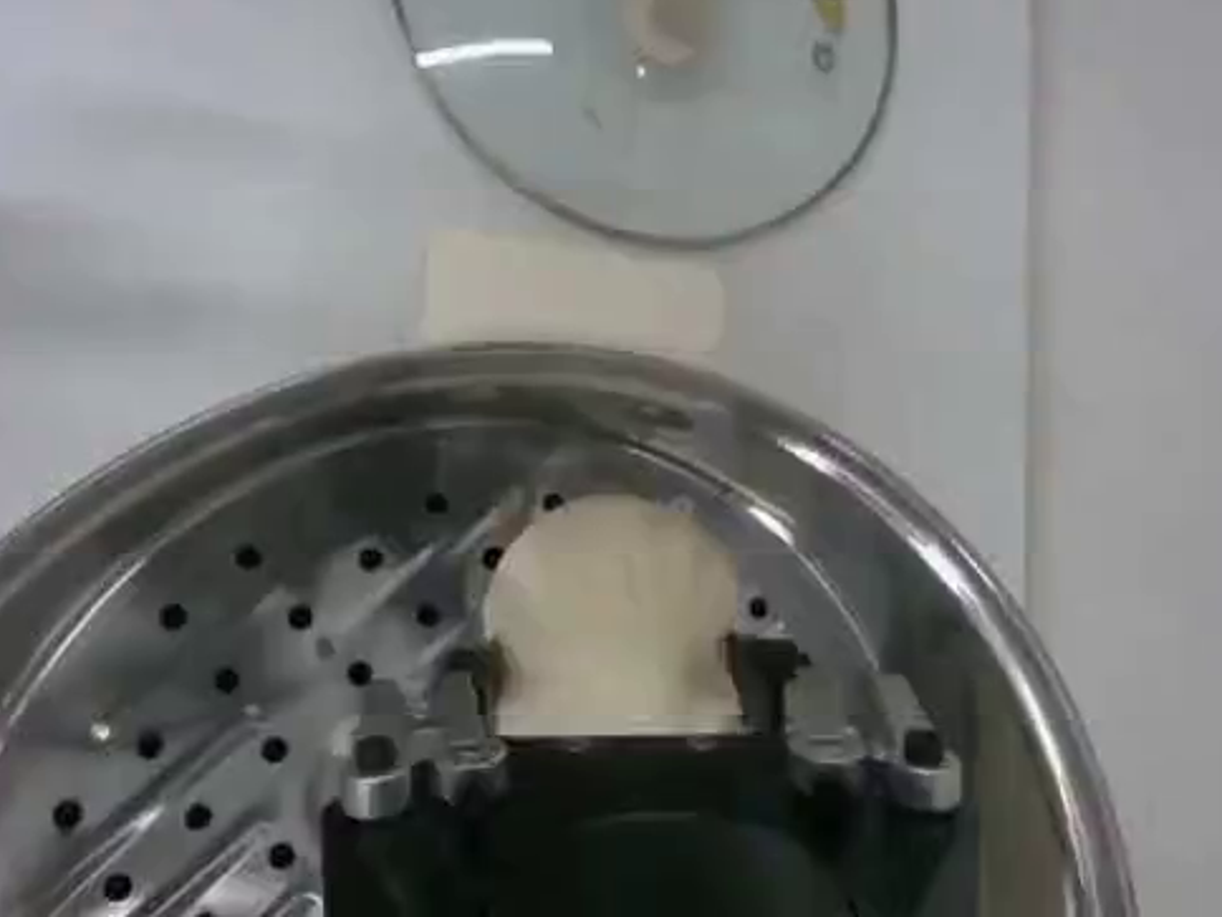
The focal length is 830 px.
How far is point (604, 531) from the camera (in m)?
0.196
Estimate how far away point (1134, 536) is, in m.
0.467
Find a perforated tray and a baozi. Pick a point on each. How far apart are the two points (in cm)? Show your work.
Perforated tray: pixel (251, 683), depth: about 22.5 cm
Baozi: pixel (614, 607), depth: about 19.0 cm
Difference in the image plane: about 10.2 cm
Depth difference = 22.5 - 19.0 = 3.5 cm
Distance = sqrt(difference in the image plane^2 + depth difference^2) = sqrt(10.2^2 + 3.5^2) = 10.8 cm
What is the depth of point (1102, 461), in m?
0.468
